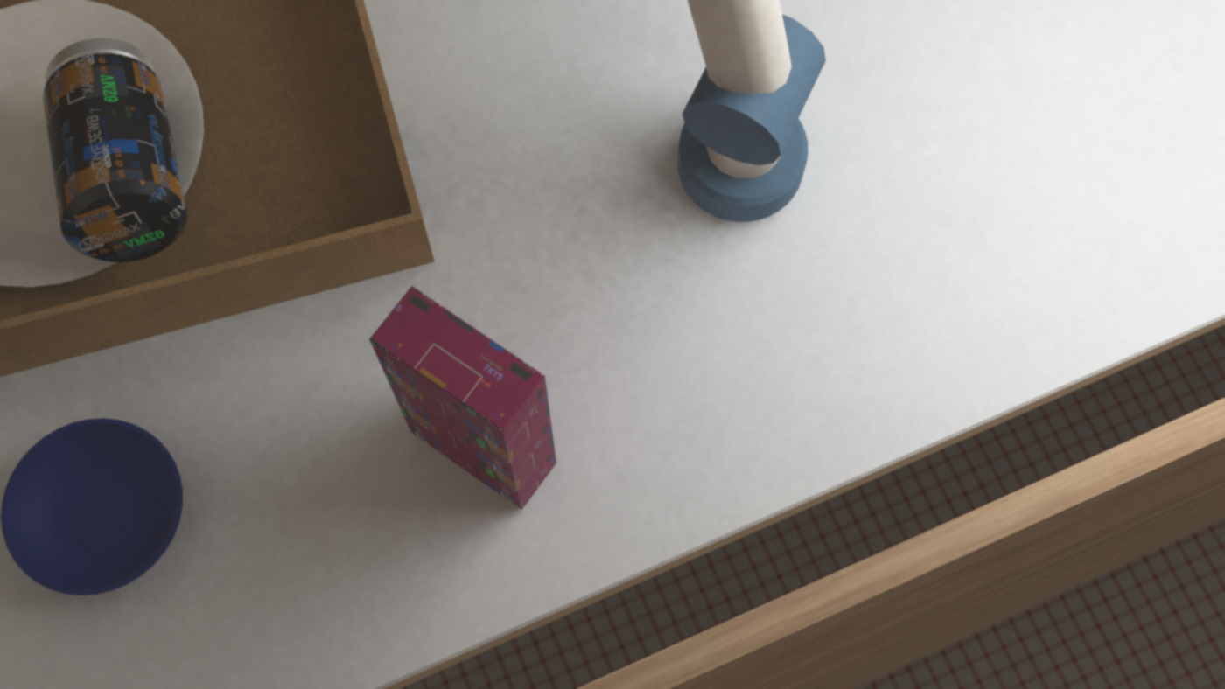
| range to the surface at (503, 20) | 1142 millimetres |
| which nearer the jar at (112, 152) vs the box at (467, 396) | The box |
| dist the bowl at (92, 506) to the surface at (327, 86) | 335 millimetres |
| the bowl at (92, 506) camera depth | 1021 millimetres |
| camera-to-surface at (288, 78) distance | 1124 millimetres |
| the surface at (136, 194) depth estimate | 982 millimetres |
| d(the box at (467, 396), the surface at (112, 476)) | 311 millimetres |
| the surface at (288, 78) → the jar at (112, 152) length | 173 millimetres |
